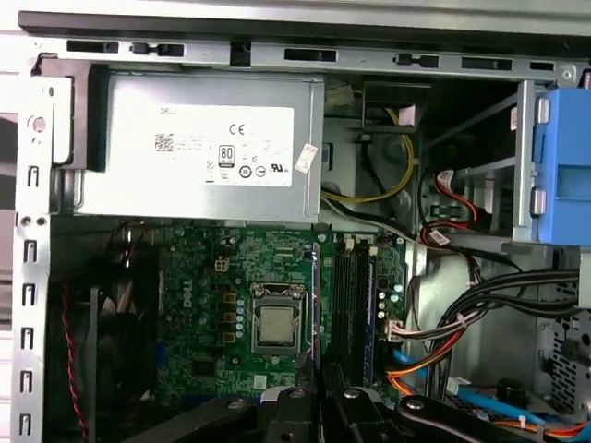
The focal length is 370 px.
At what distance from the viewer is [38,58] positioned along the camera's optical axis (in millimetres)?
185

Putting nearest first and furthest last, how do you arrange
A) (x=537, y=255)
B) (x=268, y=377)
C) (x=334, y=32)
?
(x=334, y=32) → (x=537, y=255) → (x=268, y=377)

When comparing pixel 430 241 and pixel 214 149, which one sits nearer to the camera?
pixel 214 149

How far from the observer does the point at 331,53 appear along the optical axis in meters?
0.187

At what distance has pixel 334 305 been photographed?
33.7cm

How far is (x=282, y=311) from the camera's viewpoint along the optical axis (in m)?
0.335

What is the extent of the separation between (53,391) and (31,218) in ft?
0.302

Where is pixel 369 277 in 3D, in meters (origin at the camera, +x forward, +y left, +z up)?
(0.328, -0.066, -0.046)

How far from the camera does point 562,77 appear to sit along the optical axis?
0.189 metres

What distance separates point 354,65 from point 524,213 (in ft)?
0.386

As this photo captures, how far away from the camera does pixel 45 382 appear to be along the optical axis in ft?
0.610

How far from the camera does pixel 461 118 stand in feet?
0.984

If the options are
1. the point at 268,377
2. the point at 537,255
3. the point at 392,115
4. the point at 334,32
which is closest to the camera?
the point at 334,32

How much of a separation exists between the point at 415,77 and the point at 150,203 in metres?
0.158

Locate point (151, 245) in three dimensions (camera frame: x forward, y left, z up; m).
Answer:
(0.311, 0.123, -0.017)

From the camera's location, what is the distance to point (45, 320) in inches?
7.24

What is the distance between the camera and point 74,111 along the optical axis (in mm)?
185

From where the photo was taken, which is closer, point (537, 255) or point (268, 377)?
point (537, 255)

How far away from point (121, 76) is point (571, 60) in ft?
0.781

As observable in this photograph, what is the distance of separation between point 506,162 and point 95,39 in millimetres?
236

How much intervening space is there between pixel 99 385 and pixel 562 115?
28.8 cm

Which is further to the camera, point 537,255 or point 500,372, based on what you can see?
point 500,372

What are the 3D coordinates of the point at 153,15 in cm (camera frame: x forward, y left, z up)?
(18.1, 7.1, 10.6)
